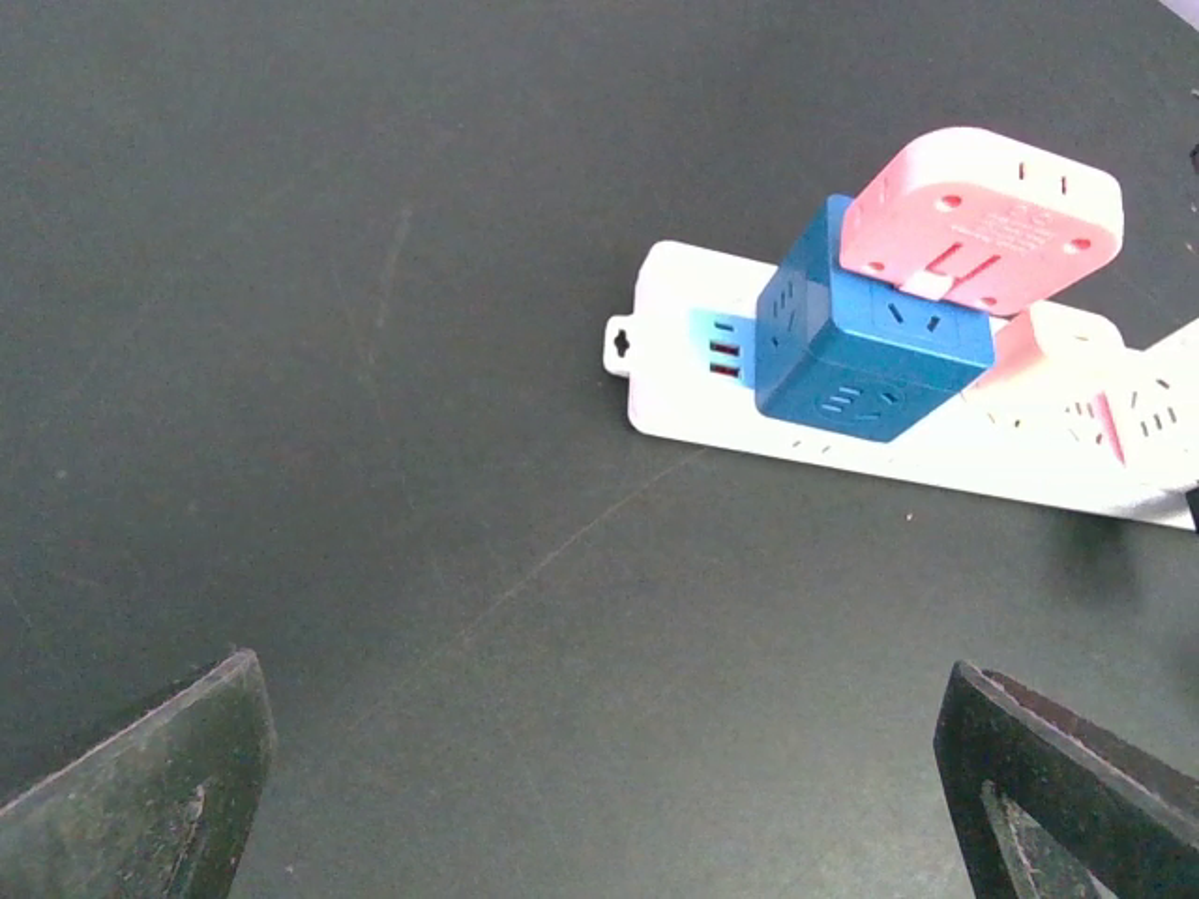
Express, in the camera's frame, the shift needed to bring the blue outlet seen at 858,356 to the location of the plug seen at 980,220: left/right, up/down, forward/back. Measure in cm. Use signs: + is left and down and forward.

[-2, -3, -4]

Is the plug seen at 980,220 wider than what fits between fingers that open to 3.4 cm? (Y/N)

Y.

